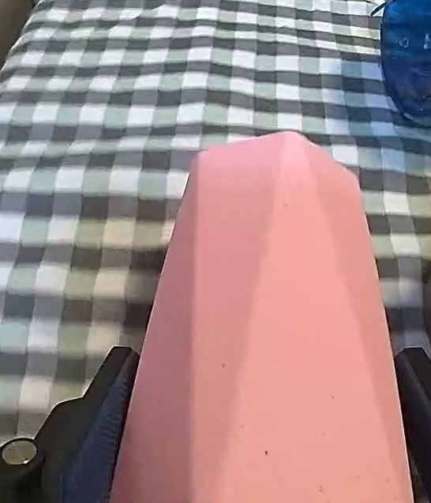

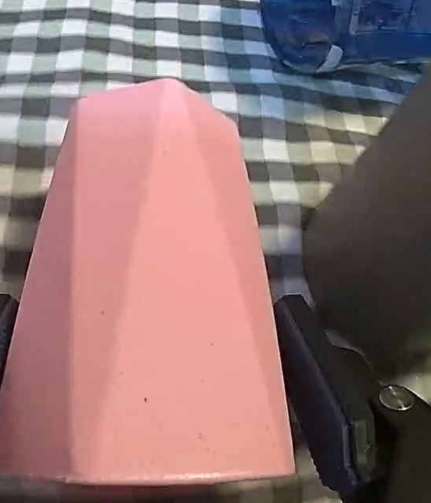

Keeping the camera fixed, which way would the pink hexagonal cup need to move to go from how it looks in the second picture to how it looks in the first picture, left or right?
Right

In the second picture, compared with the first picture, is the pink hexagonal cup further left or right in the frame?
Left

